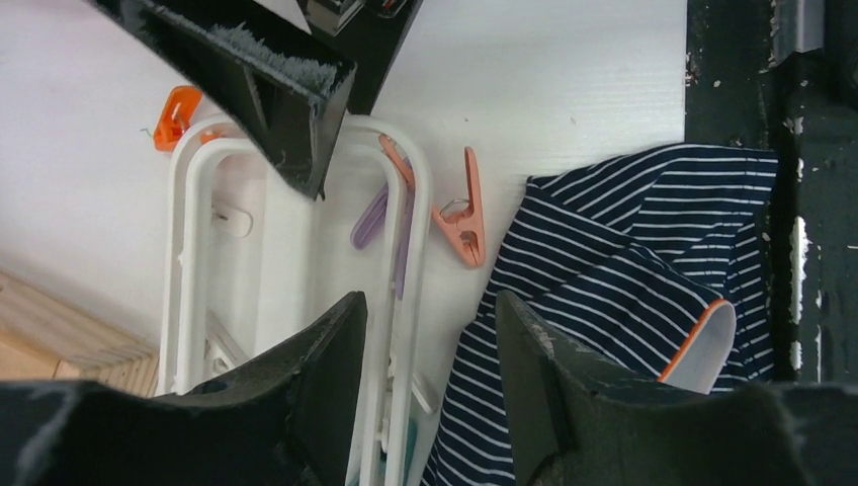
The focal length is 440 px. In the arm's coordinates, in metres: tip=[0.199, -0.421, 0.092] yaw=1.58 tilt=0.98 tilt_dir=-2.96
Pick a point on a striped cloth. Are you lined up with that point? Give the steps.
Striped cloth: pixel (629, 247)
Spot straight below the gripper: (469, 292)
Error right in the picture ≈ 0.073 m
Error up in the picture ≈ 0.020 m
Picture right, in the arm's axes = (cos(yaw), sin(yaw)) = (cos(1.58), sin(1.58)) = (-0.009, 1.000)
Picture up, in the arm's axes = (-sin(yaw), cos(yaw)) = (-1.000, -0.009)
Move = error right × picture right + error up × picture up = 0.073 × (-0.009, 1.000) + 0.020 × (-1.000, -0.009) = (-0.021, 0.073) m
Target = tip + move = (0.199, -0.421) + (-0.021, 0.073) = (0.178, -0.348) m
Length of the move = √((-0.021)² + 0.073²) = 0.076 m
Lined up (within 0.02 m)? 0.076 ≥ 0.02, so no
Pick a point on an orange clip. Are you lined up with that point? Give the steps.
Orange clip: pixel (459, 223)
Spot straight below the gripper: (469, 292)
Error right in the picture ≈ -0.002 m
Error up in the picture ≈ 0.034 m
Picture right, in the arm's axes = (cos(yaw), sin(yaw)) = (cos(1.58), sin(1.58)) = (-0.009, 1.000)
Picture up, in the arm's axes = (-sin(yaw), cos(yaw)) = (-1.000, -0.009)
Move = error right × picture right + error up × picture up = -0.002 × (-0.009, 1.000) + 0.034 × (-1.000, -0.009) = (-0.034, -0.002) m
Target = tip + move = (0.199, -0.421) + (-0.034, -0.002) = (0.165, -0.423) m
Length of the move = √((-0.034)² + (-0.002)²) = 0.034 m
Lined up (within 0.02 m)? 0.034 ≥ 0.02, so no
